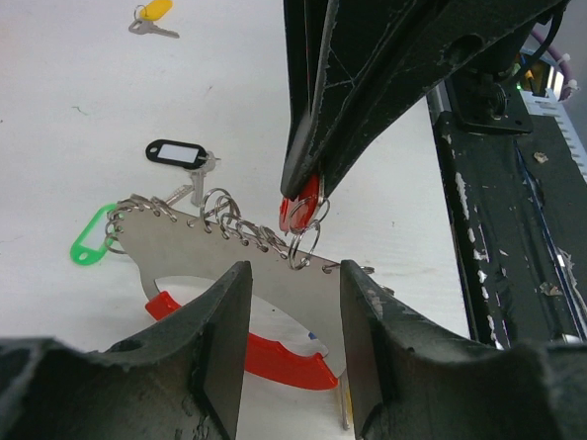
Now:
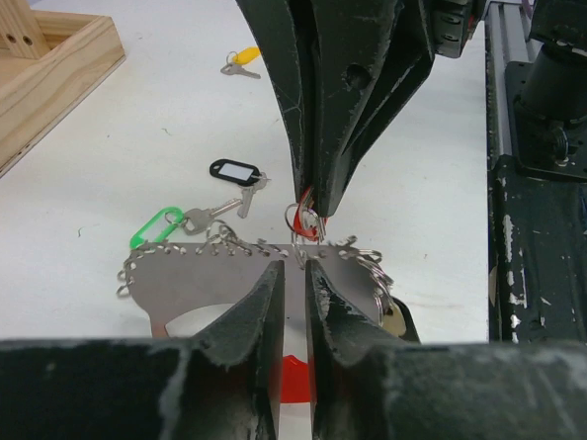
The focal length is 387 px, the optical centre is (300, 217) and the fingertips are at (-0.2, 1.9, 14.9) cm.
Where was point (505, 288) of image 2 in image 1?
[467, 245]
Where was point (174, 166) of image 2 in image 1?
[100, 153]
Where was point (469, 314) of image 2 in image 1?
[443, 276]
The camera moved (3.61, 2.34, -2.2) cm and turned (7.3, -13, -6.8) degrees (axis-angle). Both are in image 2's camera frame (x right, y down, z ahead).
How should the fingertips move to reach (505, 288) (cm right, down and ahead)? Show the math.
Same point in image 1: (467, 245)
Lens distortion: small
Corrected for the turn = (467, 245) rotated by (-7.3, 13, 6.8) degrees = (581, 332)
Shift in x = 581 - 505 = 76 px
Pixels from centre = 581 - 300 = 281 px
Depth = (focal length × move right - pixels from centre × move ahead) / shift = (387 × 3.61 - 281 × (-2.2)) / 76 = (1397.07 - (-618.2)) / 76 = 2015.27 / 76 = 26.5 cm
Right of the camera = (x - centre x) × depth / focal length = (505 - 300) × 26.5 / 387 = 14.0 cm
Down from the camera = (y - centre y) × depth / focal length = (288 - 217) × 26.5 / 387 = 4.9 cm
Offset = (right, down, depth) - fingertips = (14.0, 4.9, 26.5) - (-0.2, 1.9, 14.9) = (14.2, 3.0, 11.6) cm
Would closing now pinch that exact spot? no
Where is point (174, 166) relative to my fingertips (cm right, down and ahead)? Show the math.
Same point in image 1: (100, 153)
Lens distortion: small
Corrected for the turn = (100, 153) rotated by (-7.3, 13, 6.8) degrees = (208, 190)
Shift in x = 208 - 174 = 34 px
Pixels from centre = 208 - 300 = -92 px
Depth = (focal length × move right - pixels from centre × move ahead) / shift = (387 × 3.61 - (-92) × (-2.2)) / 34 = (1397.07 - 202.4) / 34 = 1194.67 / 34 = 35.1 cm
Right of the camera = (x - centre x) × depth / focal length = (174 - 300) × 35.1 / 387 = -11.4 cm
Down from the camera = (y - centre y) × depth / focal length = (166 - 217) × 35.1 / 387 = -4.6 cm
Offset = (right, down, depth) - fingertips = (-11.4, -4.6, 35.1) - (-0.2, 1.9, 14.9) = (-11.2, -6.5, 20.2) cm
Would closing now pinch that exact spot? no
